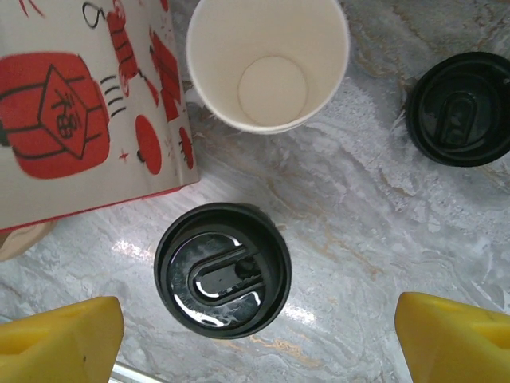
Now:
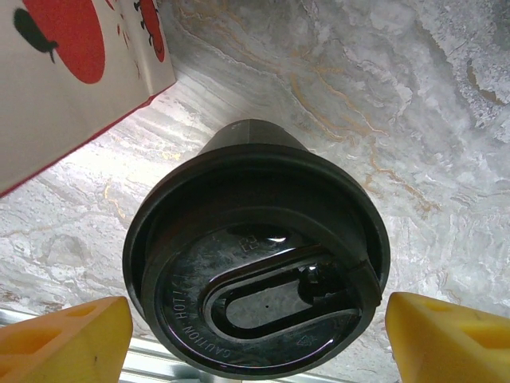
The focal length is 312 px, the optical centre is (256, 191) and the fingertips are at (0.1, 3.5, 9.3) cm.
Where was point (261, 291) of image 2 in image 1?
[217, 270]
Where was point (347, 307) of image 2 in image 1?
[259, 282]
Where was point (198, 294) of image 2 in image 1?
[188, 271]
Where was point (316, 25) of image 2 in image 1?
[281, 150]
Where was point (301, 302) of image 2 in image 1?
[236, 278]
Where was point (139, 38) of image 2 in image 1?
[178, 158]
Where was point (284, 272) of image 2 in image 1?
[227, 259]
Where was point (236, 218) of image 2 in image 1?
[206, 229]
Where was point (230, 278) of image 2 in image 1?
[203, 261]
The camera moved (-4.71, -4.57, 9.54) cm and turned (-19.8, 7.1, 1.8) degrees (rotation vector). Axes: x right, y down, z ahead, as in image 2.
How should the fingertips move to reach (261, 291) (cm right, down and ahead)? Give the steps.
In image 1: (217, 270)
Lens distortion: small
Corrected for the turn = (217, 270) rotated by (19.8, -7.1, -1.8) degrees = (179, 163)
Disparity in y = 163 - 291 = -128 px
Pixels from centre = 163 - 191 = -28 px
Depth = (focal length * move down - pixels from centre * move ahead) / disparity = (312 * (-4.57) - (-28) * 9.54) / (-128) = (-1425.84 - (-267.12)) / (-128) = -1158.72 / (-128) = 9.1 cm
Right of the camera = (x - centre x) * depth / focal length = (261 - 256) * 9.1 / 312 = 0.1 cm
Down from the camera = (y - centre y) * depth / focal length = (291 - 191) * 9.1 / 312 = 2.9 cm
From the fingertips = (right, down, depth) - fingertips = (0.1, 2.9, 9.1) - (0.1, 3.5, 9.3) = (0.0, -0.6, -0.2) cm
If I closed now, would that point be between the fingertips? yes
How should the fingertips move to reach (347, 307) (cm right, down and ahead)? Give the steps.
In image 1: (259, 282)
Lens distortion: small
Corrected for the turn = (259, 282) rotated by (19.8, -7.1, -1.8) degrees = (222, 172)
Disparity in y = 172 - 307 = -135 px
Pixels from centre = 172 - 191 = -19 px
Depth = (focal length * move down - pixels from centre * move ahead) / disparity = (312 * (-4.57) - (-19) * 9.54) / (-135) = (-1425.84 - (-181.26)) / (-135) = -1244.58 / (-135) = 9.2 cm
Right of the camera = (x - centre x) * depth / focal length = (347 - 256) * 9.2 / 312 = 2.7 cm
Down from the camera = (y - centre y) * depth / focal length = (307 - 191) * 9.2 / 312 = 3.4 cm
From the fingertips = (right, down, depth) - fingertips = (2.7, 3.4, 9.2) - (0.1, 3.5, 9.3) = (2.6, -0.1, -0.1) cm
If I closed now, would that point be between the fingertips? maybe
